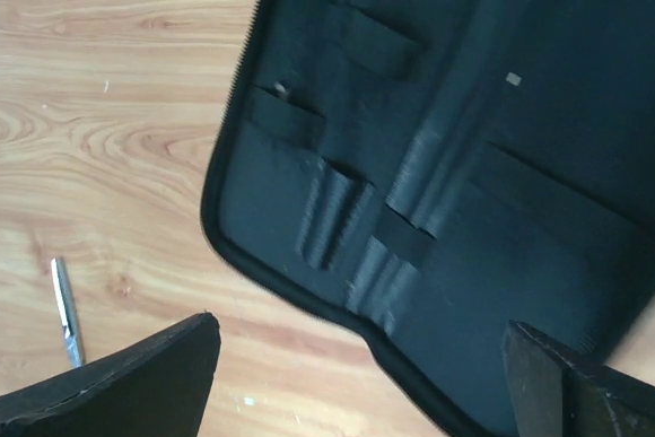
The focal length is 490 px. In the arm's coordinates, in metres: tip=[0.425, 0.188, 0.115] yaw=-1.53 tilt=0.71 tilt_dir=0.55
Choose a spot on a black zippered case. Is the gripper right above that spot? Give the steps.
Black zippered case: at (483, 155)
Spot straight below the gripper: (440, 260)
Offset right in the image: about 0.018 m
Offset up in the image: about 0.048 m
Image right, in the arm's axes = (cos(yaw), sin(yaw)) = (cos(-1.53), sin(-1.53)) = (0.041, -0.999)
Image up, in the arm's axes = (-sin(yaw), cos(yaw)) = (0.999, 0.041)
Move = offset right * image right + offset up * image up = 0.018 * (0.041, -0.999) + 0.048 * (0.999, 0.041) = (0.049, -0.016) m
Target = tip + move = (0.425, 0.188) + (0.049, -0.016) = (0.474, 0.172) m
Distance to move = sqrt(0.049^2 + (-0.016)^2) = 0.052 m
Lined up (within 0.02 m)? 0.052 >= 0.02, so no
